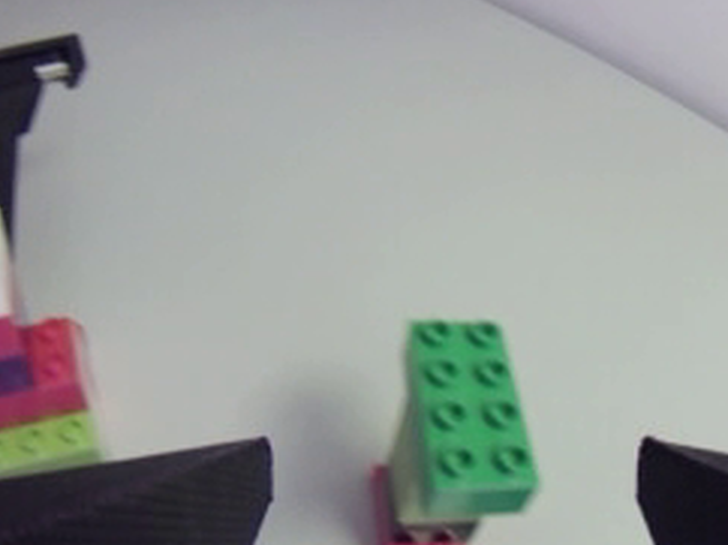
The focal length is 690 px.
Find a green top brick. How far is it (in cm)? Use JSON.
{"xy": [479, 474], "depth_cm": 18.6}
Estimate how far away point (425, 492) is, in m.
0.19
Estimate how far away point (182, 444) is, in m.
0.28
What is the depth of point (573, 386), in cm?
35.5
